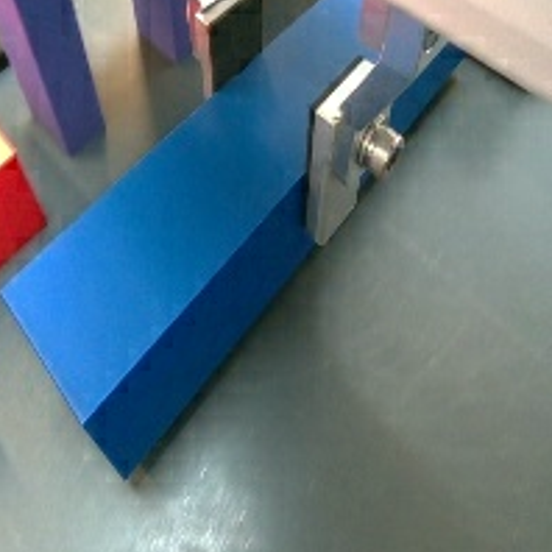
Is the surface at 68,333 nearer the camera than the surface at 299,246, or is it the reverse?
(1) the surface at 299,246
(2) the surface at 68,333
2
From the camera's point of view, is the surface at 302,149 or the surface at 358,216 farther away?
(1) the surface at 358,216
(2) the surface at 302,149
1
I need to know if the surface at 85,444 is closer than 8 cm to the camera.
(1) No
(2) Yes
1
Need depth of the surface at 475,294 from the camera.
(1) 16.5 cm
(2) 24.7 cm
1
